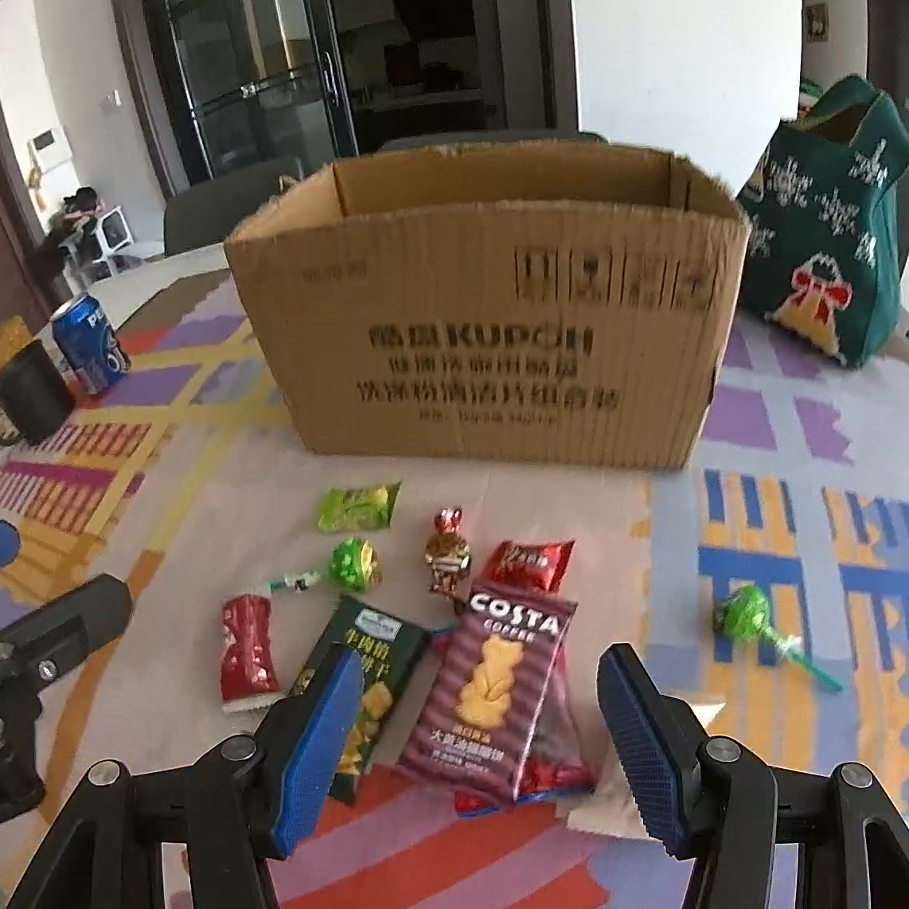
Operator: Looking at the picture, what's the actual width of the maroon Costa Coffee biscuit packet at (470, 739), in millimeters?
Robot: Probably around 41 mm.
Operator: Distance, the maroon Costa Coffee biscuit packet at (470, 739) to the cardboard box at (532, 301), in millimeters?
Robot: About 171 mm, straight-line.
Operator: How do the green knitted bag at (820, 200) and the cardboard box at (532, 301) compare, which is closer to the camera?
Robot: The cardboard box is in front.
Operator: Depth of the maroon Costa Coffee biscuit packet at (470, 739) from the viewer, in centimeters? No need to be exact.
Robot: The camera is 16 cm from the maroon Costa Coffee biscuit packet at (470, 739).
